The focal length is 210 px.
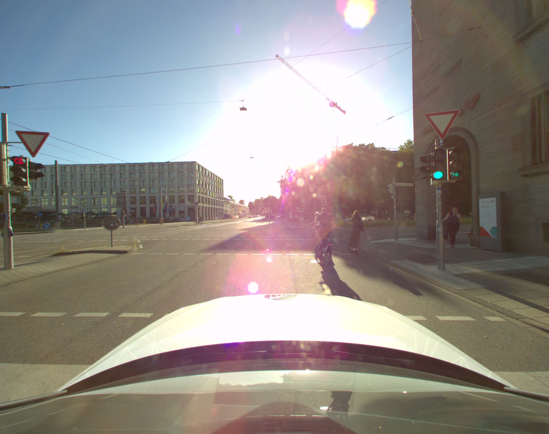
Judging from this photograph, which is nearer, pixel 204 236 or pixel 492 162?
pixel 492 162

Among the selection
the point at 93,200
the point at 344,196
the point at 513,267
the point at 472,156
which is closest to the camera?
the point at 513,267

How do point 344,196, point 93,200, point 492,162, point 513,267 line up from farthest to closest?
1. point 93,200
2. point 344,196
3. point 492,162
4. point 513,267

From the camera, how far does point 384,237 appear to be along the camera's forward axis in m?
13.1

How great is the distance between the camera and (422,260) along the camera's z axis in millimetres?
6580

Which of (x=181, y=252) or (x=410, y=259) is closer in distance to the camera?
(x=410, y=259)

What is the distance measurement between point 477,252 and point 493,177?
2.66 meters

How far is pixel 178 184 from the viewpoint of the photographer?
261 feet

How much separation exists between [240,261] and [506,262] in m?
7.53

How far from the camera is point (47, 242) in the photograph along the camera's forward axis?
13.3 m

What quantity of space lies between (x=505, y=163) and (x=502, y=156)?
10.3 inches

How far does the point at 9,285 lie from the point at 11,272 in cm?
145

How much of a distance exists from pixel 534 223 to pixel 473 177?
98.3 inches

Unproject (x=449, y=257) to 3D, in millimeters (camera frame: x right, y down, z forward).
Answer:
(5513, 1309, 6602)

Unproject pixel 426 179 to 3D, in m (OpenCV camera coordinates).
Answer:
(7.50, -1.83, 10.44)

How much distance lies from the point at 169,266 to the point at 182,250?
3.04 metres

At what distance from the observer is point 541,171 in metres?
5.81

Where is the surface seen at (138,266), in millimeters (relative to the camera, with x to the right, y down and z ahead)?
(-4230, 1517, 6198)

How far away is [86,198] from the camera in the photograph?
3128 inches

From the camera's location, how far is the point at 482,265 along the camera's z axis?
5.46 meters

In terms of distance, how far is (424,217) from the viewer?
10602mm

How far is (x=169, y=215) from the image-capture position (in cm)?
7961

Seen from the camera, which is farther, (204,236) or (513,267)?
(204,236)
